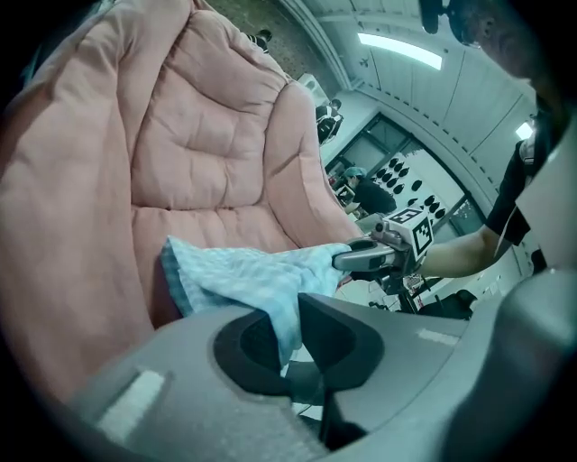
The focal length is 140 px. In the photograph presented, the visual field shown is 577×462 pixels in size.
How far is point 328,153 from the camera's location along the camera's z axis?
281.5 centimetres

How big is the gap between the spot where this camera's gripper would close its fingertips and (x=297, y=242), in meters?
0.28

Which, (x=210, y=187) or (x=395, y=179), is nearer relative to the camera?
(x=210, y=187)

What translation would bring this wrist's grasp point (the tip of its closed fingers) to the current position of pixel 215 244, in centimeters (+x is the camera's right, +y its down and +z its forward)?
(-17.7, -1.5, 16.5)

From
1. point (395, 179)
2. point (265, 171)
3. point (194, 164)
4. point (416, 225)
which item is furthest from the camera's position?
point (395, 179)

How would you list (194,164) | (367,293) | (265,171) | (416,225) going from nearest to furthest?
(416,225) < (194,164) < (265,171) < (367,293)

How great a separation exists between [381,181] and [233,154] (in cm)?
304.1

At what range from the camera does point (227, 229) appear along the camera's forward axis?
1.054ft

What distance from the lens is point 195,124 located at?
0.23 meters

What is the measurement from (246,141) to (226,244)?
29.6 centimetres

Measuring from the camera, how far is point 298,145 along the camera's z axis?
1.324 ft

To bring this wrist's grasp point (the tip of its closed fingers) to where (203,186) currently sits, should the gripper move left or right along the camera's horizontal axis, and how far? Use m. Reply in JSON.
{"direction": "left", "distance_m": 0.220}

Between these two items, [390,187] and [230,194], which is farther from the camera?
[390,187]

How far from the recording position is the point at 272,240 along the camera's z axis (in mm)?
370

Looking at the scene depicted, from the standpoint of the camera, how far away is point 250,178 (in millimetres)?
380

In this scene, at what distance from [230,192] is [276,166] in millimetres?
169

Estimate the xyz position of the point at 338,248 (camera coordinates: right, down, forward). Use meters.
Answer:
(0.080, 0.036, 0.225)

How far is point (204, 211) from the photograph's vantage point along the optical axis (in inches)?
12.05

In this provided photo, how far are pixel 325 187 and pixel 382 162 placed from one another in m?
2.96

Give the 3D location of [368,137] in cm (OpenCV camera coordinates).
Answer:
(173.4, -204.8, 251.9)

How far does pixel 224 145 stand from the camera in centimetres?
30.8

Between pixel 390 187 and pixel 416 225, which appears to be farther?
pixel 390 187

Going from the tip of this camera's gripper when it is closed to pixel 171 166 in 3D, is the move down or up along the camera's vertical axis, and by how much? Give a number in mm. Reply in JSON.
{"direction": "up", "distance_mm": 178}

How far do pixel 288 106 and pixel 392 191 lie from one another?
2.87 metres

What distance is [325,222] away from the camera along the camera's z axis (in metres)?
0.35

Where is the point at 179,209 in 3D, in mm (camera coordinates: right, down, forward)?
(-250, -40, 253)

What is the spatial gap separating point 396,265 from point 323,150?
3.31 meters
